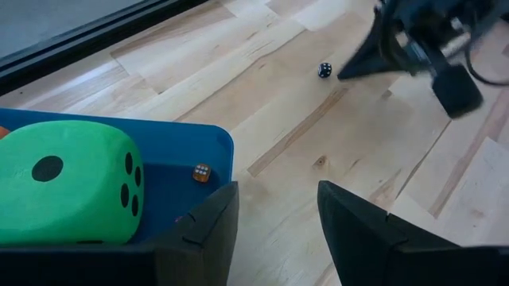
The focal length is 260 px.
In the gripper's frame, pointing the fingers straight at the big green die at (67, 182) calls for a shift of 12.7 cm to the left and 2.0 cm down.
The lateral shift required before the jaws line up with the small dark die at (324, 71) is 7.7 cm to the right.
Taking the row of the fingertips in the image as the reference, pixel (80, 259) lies below it.
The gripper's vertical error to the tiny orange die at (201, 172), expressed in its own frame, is 5.3 cm down.
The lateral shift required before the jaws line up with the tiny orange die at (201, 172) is 6.3 cm to the left.
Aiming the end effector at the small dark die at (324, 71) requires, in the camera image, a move up.
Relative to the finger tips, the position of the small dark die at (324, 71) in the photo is higher.
